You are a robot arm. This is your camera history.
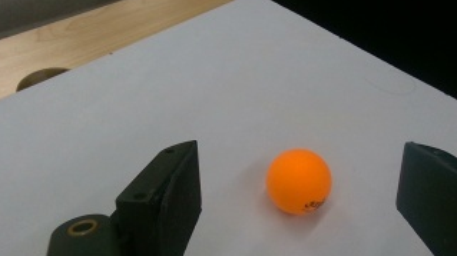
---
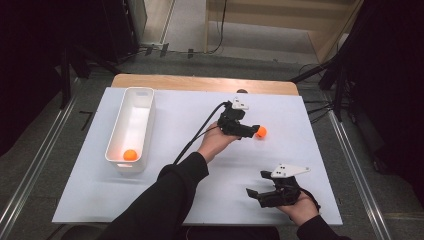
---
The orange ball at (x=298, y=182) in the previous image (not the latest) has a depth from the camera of 178 mm.
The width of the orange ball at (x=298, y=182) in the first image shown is 39 mm.
